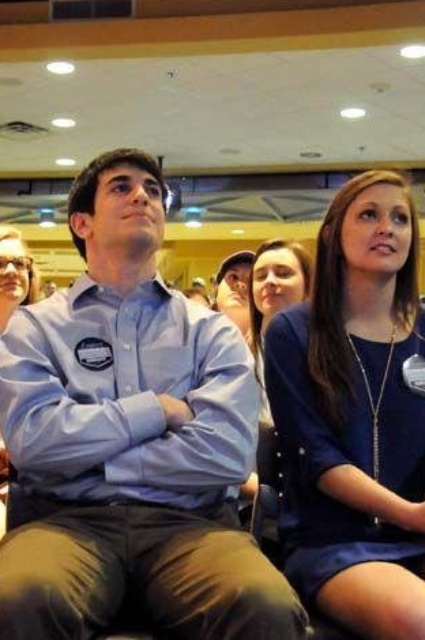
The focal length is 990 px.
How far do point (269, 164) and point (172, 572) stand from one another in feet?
29.9

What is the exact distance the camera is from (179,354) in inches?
85.3

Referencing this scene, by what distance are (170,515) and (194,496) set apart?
9 cm

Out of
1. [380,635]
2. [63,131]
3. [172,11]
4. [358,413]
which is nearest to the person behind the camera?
[380,635]

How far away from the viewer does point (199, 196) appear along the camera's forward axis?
11.2 meters

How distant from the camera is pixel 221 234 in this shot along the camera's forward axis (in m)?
15.6

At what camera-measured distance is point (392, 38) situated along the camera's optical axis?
667 cm

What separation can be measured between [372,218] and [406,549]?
2.42ft

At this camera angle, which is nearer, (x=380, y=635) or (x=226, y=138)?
(x=380, y=635)

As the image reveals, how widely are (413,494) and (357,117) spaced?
6.93 metres

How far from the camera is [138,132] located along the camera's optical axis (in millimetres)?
9341

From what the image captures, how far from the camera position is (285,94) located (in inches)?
316

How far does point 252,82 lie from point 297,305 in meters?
5.66

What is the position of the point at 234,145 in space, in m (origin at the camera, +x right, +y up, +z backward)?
(0.21, 1.65, -9.79)

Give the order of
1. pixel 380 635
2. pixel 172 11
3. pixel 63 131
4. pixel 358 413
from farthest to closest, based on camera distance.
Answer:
pixel 63 131, pixel 172 11, pixel 358 413, pixel 380 635

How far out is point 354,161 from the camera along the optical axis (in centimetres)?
1052

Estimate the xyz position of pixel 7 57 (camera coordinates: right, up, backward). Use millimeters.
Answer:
(-1401, 1765, -7050)

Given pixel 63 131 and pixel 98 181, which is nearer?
pixel 98 181

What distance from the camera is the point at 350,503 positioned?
6.62 ft

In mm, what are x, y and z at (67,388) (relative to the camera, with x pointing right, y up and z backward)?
(-309, -147, -2102)

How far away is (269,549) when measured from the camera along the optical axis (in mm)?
2460

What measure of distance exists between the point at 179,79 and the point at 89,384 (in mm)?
5787
